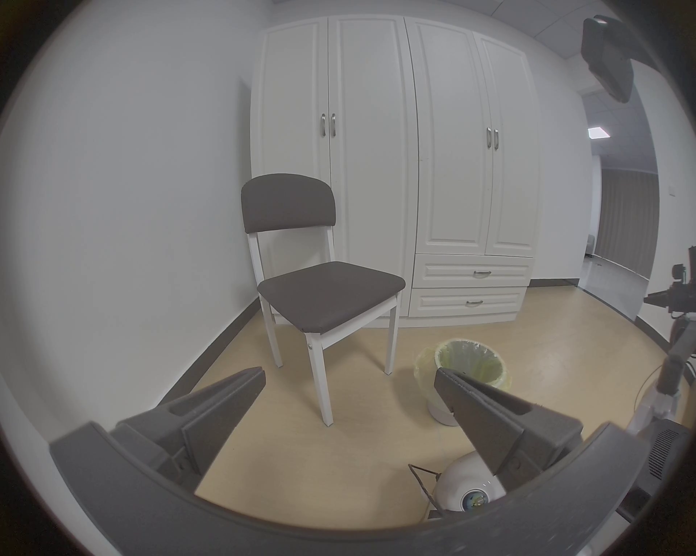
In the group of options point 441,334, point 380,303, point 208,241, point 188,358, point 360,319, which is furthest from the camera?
point 441,334

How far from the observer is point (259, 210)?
0.569m

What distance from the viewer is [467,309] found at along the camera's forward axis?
0.983 m

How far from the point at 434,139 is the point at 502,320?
3.760 ft

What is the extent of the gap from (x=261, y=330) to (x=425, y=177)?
1.211m

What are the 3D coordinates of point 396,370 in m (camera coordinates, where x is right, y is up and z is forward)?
(0.218, -0.406, 0.767)

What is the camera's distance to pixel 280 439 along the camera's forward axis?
47.8 centimetres

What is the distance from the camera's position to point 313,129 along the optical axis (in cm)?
70.6

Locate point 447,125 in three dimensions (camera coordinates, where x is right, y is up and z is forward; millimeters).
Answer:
(464, 708, 651)

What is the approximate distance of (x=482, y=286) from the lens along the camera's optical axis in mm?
921

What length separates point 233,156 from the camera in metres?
0.911

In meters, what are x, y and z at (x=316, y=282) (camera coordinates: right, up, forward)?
(-0.097, -0.013, 0.584)

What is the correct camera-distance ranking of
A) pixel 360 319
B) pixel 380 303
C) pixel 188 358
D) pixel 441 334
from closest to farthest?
pixel 360 319
pixel 380 303
pixel 188 358
pixel 441 334

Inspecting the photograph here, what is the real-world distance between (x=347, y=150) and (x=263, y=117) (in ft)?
1.505

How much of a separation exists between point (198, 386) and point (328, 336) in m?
0.754

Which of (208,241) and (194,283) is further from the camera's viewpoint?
(208,241)

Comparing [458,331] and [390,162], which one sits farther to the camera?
[458,331]

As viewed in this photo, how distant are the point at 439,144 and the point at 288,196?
0.713 m

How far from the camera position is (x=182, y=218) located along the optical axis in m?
0.625

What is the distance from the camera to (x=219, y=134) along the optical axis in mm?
749

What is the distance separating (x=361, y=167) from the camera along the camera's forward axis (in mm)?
764

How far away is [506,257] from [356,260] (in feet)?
2.773
